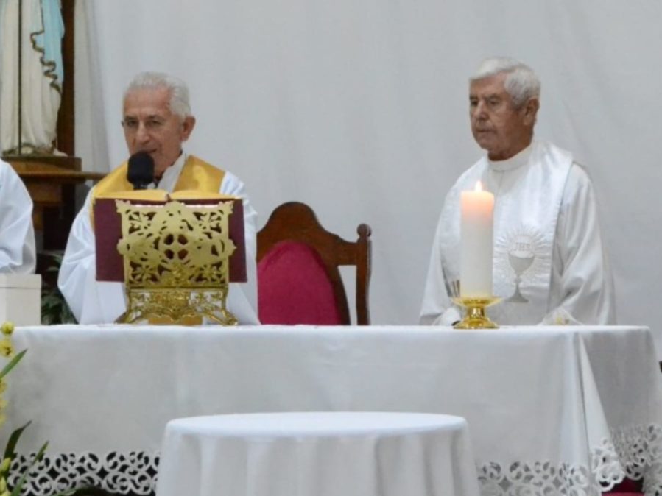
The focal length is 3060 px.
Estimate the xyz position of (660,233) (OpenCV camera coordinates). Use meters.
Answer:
(1.21, -0.05, 11.21)

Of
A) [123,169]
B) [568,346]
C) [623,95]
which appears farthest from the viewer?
[623,95]

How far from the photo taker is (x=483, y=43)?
11766 millimetres

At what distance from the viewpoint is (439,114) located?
467 inches

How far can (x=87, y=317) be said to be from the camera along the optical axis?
7.66 m

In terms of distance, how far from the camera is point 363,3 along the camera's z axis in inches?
477

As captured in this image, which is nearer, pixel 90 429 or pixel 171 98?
pixel 90 429

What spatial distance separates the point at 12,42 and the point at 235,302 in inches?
188

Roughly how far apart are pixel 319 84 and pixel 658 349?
188cm

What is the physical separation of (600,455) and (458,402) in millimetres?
376

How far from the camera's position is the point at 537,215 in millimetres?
8900

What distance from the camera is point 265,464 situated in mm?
4879

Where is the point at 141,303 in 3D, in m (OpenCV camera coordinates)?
(-0.39, 0.11, 6.30)

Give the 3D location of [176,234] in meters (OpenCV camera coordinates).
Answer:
(-0.31, -0.03, 6.21)

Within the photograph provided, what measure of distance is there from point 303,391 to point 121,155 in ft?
21.7

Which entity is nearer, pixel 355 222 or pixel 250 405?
pixel 250 405

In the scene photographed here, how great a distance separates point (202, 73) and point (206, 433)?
742 cm

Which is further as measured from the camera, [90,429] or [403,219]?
[403,219]

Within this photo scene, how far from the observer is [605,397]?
5.69 metres

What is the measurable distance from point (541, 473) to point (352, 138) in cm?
668

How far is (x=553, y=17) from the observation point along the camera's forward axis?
37.9ft

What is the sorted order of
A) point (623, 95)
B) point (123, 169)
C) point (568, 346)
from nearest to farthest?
1. point (568, 346)
2. point (123, 169)
3. point (623, 95)

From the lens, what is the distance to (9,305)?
20.3 ft
